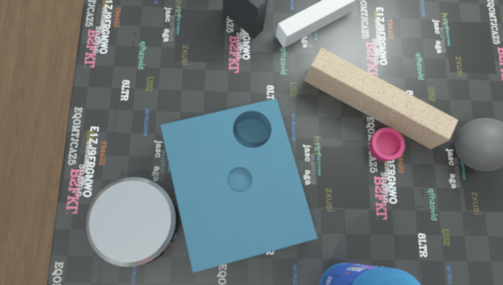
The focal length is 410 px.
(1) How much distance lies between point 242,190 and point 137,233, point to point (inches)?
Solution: 4
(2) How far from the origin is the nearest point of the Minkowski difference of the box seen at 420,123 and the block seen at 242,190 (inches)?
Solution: 2
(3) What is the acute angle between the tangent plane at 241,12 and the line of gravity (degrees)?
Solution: 0
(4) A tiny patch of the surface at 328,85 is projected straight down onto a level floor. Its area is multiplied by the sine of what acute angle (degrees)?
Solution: 0
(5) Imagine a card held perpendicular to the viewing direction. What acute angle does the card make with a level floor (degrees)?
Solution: 15
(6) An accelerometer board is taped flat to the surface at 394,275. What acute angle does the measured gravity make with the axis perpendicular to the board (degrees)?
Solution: 67
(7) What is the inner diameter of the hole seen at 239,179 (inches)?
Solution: 1
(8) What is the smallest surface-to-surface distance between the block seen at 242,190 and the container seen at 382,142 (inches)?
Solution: 4
